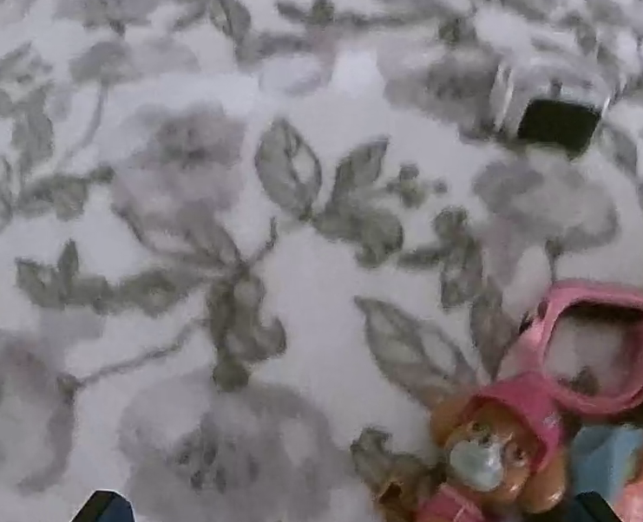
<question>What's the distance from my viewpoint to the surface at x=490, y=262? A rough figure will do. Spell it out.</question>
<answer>twenty centimetres</answer>
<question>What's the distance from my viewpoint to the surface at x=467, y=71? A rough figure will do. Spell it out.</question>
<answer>twenty-four centimetres</answer>
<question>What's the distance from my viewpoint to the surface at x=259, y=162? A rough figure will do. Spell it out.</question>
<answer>twenty-two centimetres</answer>
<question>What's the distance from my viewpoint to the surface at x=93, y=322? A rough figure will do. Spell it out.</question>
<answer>eighteen centimetres</answer>
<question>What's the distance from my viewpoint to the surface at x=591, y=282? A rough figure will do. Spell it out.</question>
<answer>twenty centimetres</answer>
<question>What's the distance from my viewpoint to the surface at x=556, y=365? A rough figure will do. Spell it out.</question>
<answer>eighteen centimetres</answer>
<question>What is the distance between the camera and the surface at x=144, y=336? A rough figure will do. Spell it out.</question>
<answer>eighteen centimetres</answer>
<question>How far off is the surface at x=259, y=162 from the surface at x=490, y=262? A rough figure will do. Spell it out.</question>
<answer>ten centimetres</answer>
